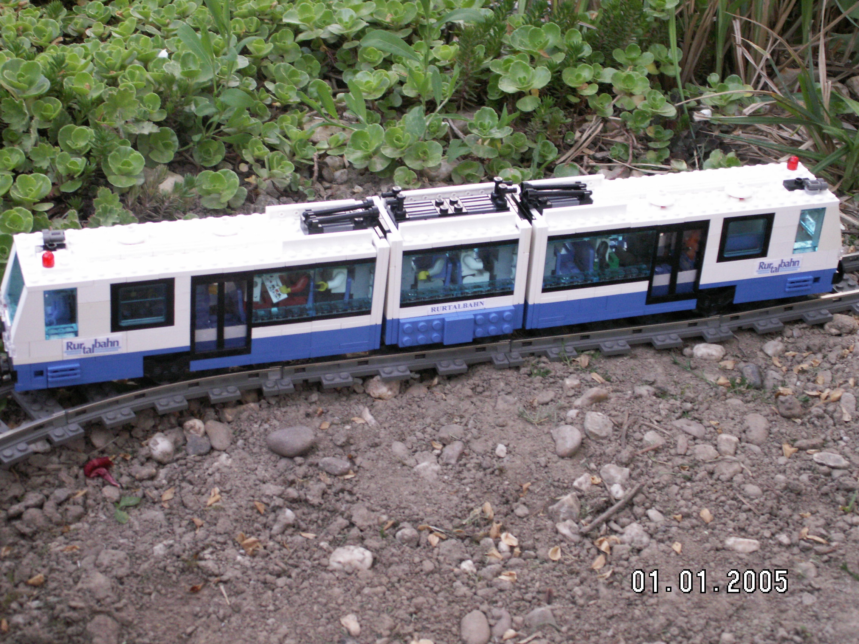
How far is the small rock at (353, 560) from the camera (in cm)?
70.2
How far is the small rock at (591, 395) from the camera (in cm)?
84.2
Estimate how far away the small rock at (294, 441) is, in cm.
77.2
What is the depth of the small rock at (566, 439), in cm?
78.6
